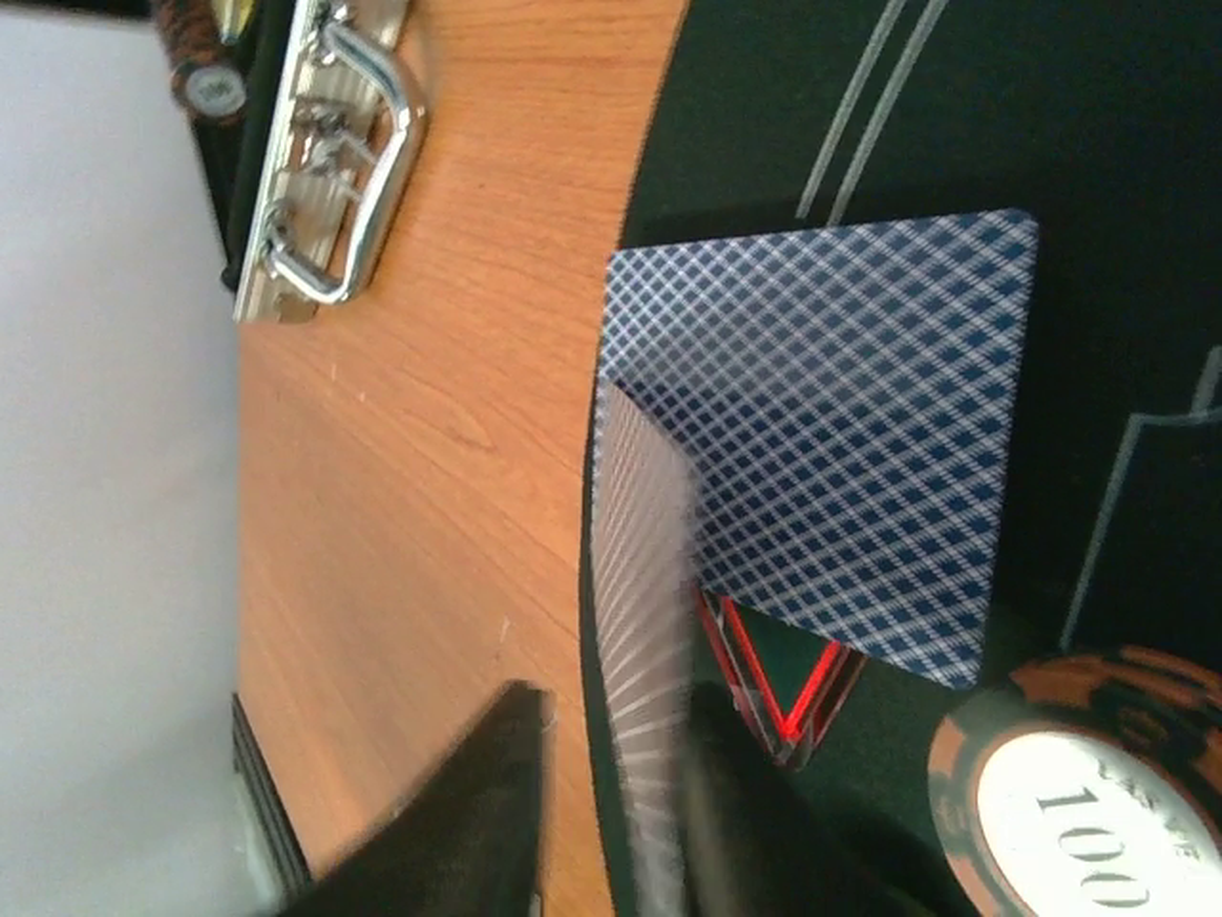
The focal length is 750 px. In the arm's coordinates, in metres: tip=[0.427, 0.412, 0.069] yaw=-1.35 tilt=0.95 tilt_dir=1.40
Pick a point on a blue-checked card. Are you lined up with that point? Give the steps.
Blue-checked card: pixel (829, 371)
Spot straight below the gripper: (821, 650)
Gap right in the picture ~ -0.001 m
Gap up in the picture ~ 0.044 m
Picture right, in the arm's axes = (cos(yaw), sin(yaw)) = (cos(-1.35), sin(-1.35)) = (0.219, -0.976)
Picture up, in the arm's axes = (-sin(yaw), cos(yaw)) = (0.976, 0.219)
Move = gap right * picture right + gap up * picture up = -0.001 * (0.219, -0.976) + 0.044 * (0.976, 0.219) = (0.043, 0.011) m
New position = tip + move = (0.427, 0.412) + (0.043, 0.011) = (0.470, 0.423) m
Length of the move = sqrt(0.043**2 + 0.011**2) = 0.044 m
Lined up (within 0.02 m)? 0.044 >= 0.02, so no
